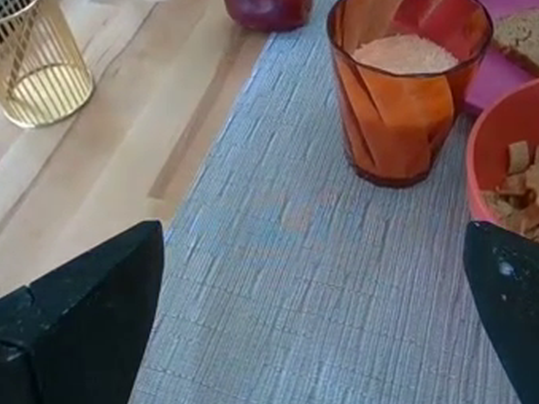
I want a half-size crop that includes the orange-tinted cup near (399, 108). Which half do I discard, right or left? Left
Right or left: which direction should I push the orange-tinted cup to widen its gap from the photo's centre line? Right
